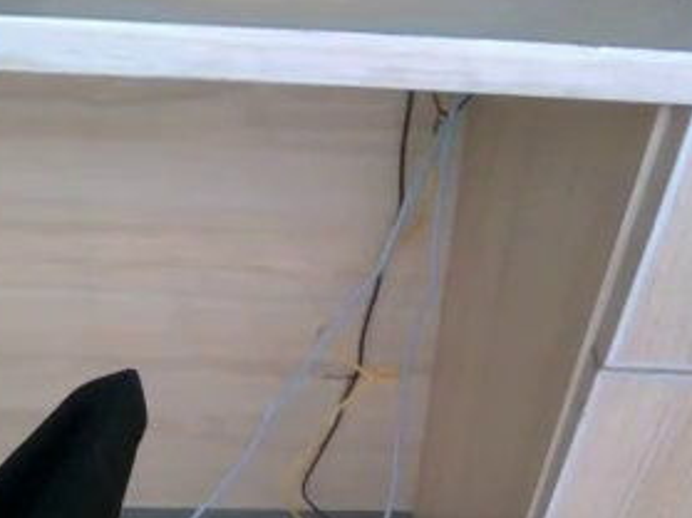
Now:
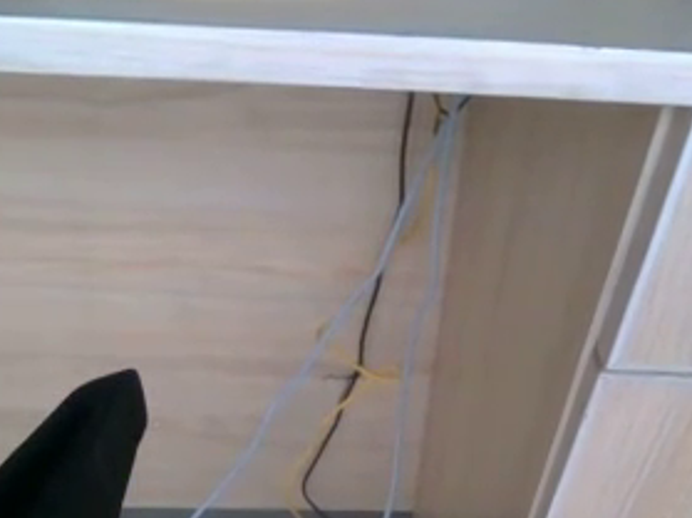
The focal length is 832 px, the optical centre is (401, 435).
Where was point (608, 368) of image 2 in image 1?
[607, 365]
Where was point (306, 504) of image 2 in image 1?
[305, 504]
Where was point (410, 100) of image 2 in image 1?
[410, 99]
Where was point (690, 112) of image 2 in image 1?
[688, 111]
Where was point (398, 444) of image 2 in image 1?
[397, 444]
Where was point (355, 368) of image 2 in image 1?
[355, 367]
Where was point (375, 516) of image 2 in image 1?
[375, 516]
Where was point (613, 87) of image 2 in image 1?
[611, 86]
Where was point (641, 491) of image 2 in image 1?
[639, 489]
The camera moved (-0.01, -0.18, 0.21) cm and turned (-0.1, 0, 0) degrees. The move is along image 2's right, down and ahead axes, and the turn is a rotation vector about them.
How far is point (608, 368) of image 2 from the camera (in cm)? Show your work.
Match in image 1: (607, 365)
Lens distortion: small
With the camera's turn undone = (607, 365) rotated by (0.1, 0, 0) degrees = (607, 364)
Shift in y = 364 − 368 = -4 px, too small to triangulate
Estimated depth ≈ 37.1 cm
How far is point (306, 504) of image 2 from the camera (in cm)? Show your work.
Match in image 1: (305, 504)
Lens distortion: small
With the camera's turn undone = (305, 504) rotated by (0.1, 0, 0) degrees = (305, 503)
Shift in x = 305 − 306 = -1 px, too small to triangulate
Estimated depth ≈ 128.3 cm
